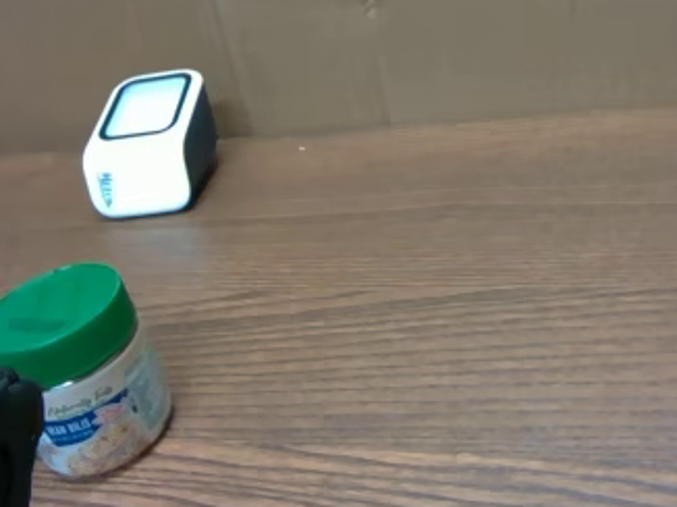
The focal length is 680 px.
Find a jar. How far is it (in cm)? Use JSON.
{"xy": [61, 333], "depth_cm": 29.6}
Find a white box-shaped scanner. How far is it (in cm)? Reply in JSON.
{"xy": [148, 161], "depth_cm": 54.9}
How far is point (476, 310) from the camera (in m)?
0.391
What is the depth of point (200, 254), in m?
0.501
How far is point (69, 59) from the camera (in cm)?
71.3
